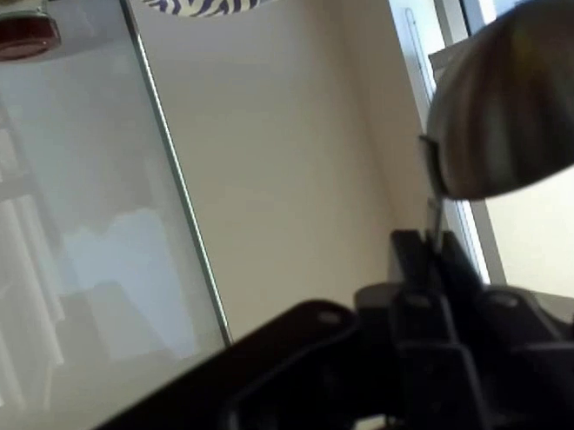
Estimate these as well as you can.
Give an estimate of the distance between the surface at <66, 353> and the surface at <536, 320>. 1.73 metres
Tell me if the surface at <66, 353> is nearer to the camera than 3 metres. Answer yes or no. yes
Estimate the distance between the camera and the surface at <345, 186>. 1.88 metres
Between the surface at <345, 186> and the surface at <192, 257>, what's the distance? 0.49 metres
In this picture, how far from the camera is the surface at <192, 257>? 1.78 metres
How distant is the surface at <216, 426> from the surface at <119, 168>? 1.66 metres
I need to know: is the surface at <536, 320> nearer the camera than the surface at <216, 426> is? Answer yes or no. no
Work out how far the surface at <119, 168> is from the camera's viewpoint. 1.69 metres
